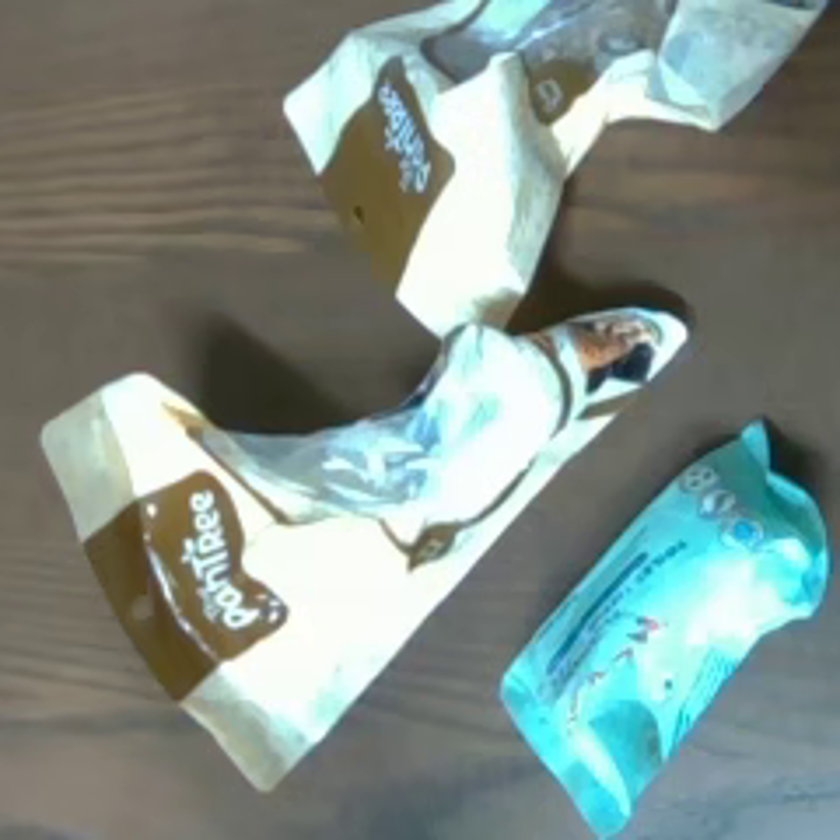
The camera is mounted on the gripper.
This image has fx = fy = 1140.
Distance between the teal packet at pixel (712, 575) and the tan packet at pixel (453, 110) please Approx. 17.2 cm
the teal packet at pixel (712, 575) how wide Approx. 5.2 cm
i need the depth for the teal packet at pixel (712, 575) Approx. 33.1 cm
